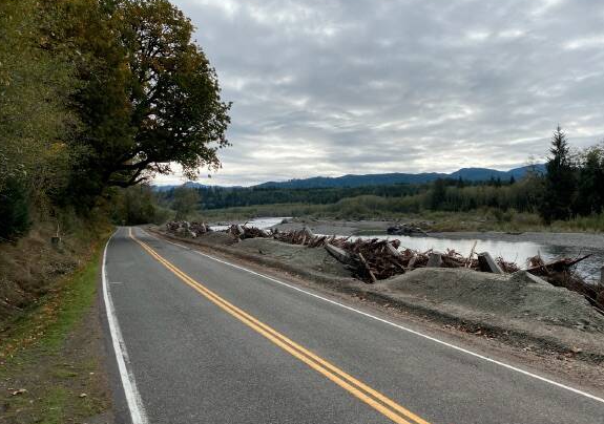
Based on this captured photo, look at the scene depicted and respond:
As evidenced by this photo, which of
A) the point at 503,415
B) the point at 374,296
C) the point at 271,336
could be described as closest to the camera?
the point at 503,415

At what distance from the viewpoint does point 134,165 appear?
36.4m

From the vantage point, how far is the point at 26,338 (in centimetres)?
898

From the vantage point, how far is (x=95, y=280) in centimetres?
1589

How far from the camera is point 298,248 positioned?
2314cm

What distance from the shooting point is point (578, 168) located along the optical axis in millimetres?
63711

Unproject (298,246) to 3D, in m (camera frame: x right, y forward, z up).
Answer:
(-0.18, 23.75, -1.86)

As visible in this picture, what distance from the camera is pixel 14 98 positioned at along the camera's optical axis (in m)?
8.57

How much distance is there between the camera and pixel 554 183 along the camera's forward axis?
59.0 m

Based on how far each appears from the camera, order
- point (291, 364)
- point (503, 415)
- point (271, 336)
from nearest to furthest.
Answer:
point (503, 415)
point (291, 364)
point (271, 336)

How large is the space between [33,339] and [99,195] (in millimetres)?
32301

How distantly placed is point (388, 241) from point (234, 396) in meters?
14.0

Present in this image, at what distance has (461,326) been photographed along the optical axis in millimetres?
10711

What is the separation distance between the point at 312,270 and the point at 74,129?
44.3 ft

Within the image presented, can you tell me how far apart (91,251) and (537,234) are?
52344 millimetres

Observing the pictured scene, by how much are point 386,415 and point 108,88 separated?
24.0m

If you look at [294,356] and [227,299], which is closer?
[294,356]

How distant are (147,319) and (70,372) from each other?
3.35 metres

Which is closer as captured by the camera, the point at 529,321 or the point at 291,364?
the point at 291,364

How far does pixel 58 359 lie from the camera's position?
754cm

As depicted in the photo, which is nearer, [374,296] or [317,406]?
[317,406]

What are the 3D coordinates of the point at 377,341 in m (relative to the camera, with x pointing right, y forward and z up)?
(1.53, 8.85, -2.63)

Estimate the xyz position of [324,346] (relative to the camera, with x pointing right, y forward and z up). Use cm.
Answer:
(42, 835, -258)
